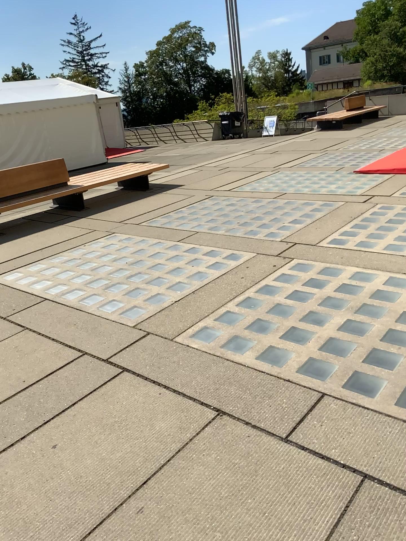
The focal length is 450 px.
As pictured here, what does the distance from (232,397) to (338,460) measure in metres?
0.65

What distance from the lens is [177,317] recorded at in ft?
11.0

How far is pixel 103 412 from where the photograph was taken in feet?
7.83

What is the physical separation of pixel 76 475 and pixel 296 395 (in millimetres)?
1124

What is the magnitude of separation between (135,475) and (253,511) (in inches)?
21.4

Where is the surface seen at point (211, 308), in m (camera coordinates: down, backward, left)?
(0.34, -3.43, -0.07)

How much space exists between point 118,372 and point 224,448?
0.95 m

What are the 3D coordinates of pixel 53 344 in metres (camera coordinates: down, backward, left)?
(0.56, -3.16, 1.05)

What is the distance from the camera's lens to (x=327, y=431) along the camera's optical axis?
2055 mm

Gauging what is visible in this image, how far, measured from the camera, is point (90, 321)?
3.43 m

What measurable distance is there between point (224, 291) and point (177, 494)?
2061 millimetres

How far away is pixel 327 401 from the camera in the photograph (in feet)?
7.33

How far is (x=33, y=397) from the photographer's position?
102 inches

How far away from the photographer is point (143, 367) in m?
2.76

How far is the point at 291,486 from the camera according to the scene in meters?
1.80

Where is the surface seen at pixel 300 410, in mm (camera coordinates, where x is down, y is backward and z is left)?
(715, -2209, -483)

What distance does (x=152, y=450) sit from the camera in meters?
2.08
